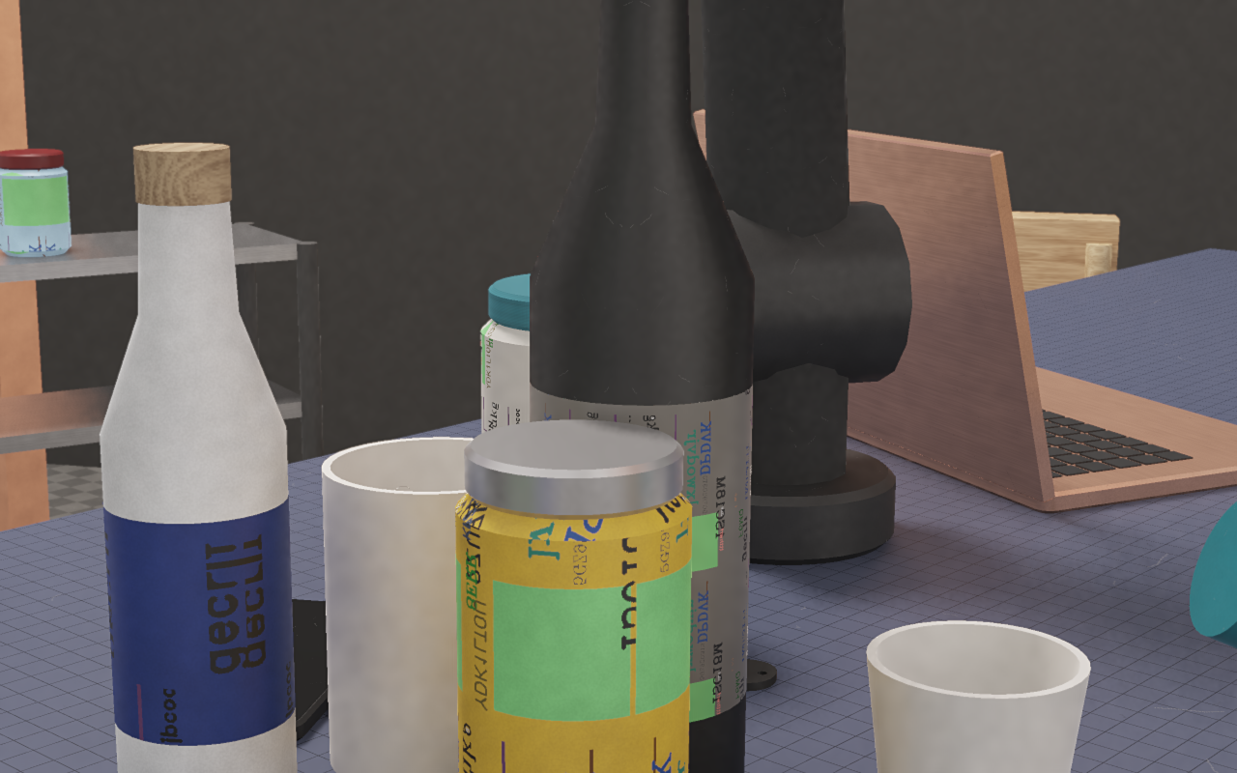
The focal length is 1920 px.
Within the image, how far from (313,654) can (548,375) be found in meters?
0.226

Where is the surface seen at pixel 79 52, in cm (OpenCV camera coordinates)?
(-116.2, -72.0, 414.3)

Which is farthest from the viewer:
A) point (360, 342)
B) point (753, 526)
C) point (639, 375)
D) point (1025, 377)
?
point (360, 342)

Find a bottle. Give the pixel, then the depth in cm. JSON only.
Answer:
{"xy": [195, 498], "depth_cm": 60.7}

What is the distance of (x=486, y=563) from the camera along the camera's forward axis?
0.566 m

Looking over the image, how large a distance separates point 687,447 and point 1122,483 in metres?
0.504

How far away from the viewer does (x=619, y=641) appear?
1.850 ft

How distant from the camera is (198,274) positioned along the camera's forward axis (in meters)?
0.607

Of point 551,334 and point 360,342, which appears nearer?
point 551,334

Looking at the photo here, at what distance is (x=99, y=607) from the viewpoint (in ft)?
2.887

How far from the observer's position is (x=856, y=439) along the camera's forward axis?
1.196m

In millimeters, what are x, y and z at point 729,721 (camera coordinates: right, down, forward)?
(38, 115, 658)

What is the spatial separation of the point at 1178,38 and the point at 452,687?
3246mm

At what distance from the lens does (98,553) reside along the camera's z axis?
3.152ft

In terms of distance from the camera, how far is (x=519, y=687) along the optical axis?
567 millimetres

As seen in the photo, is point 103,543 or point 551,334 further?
point 103,543

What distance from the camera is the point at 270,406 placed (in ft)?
2.053

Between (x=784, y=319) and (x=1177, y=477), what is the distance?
287mm
